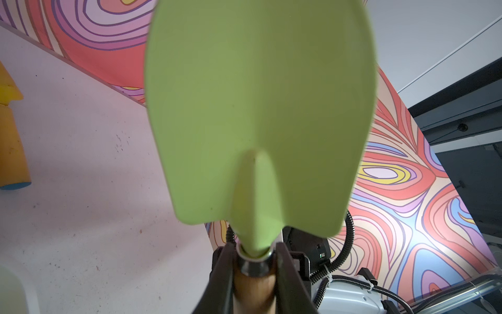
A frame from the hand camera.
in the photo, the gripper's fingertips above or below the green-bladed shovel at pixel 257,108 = below
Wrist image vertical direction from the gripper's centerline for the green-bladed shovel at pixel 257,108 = up
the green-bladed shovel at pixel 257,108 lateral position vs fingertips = right: 2 millimeters
